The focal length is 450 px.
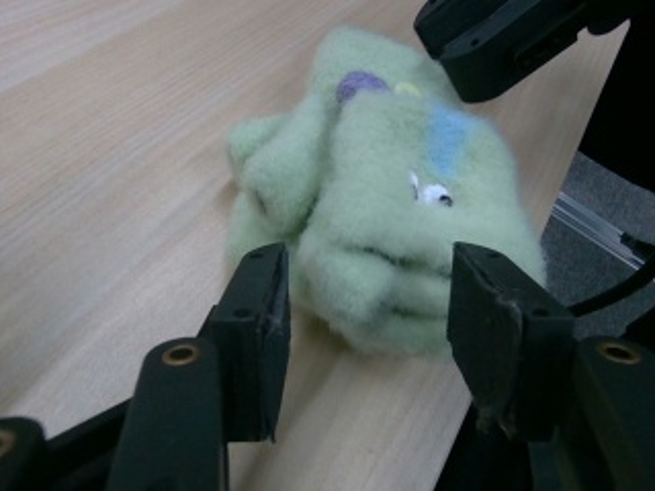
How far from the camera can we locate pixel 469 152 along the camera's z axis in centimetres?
13.0

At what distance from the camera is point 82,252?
135 millimetres

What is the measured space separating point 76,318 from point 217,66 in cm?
11.7

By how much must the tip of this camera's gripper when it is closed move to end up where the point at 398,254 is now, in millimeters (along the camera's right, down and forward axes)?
(7, -5, 3)

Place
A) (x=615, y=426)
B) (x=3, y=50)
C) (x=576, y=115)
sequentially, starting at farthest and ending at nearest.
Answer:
(x=576, y=115)
(x=3, y=50)
(x=615, y=426)

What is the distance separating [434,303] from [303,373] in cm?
4.7

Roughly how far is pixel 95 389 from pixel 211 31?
0.155m

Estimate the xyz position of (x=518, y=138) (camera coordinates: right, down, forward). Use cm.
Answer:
(9.4, -5.3, 21.6)

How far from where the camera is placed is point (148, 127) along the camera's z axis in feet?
0.538

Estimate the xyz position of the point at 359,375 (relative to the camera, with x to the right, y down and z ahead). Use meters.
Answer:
(0.010, 0.041, 0.139)

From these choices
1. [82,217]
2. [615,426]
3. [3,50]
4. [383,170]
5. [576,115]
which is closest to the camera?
[615,426]

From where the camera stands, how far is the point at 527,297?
0.075 m

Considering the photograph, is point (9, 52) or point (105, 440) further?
point (9, 52)

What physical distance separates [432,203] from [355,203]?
23 millimetres

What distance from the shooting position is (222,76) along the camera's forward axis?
18.5cm

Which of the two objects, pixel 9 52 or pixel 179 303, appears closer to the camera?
pixel 179 303

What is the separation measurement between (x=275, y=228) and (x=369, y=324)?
0.038 m

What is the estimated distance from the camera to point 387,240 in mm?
114

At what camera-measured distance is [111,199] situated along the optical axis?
14.6 cm

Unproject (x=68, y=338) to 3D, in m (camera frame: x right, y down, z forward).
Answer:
(-0.071, 0.026, 0.123)

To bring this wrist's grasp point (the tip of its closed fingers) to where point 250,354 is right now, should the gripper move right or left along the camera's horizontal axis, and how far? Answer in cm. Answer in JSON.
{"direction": "left", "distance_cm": 2.4}

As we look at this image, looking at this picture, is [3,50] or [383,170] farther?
[3,50]

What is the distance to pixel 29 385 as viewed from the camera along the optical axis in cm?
11.5

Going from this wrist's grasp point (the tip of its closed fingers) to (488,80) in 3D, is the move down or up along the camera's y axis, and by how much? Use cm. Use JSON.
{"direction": "up", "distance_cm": 6.2}

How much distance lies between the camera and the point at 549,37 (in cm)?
13.7

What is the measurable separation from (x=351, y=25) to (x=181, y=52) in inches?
3.49

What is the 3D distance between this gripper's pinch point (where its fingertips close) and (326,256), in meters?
0.013
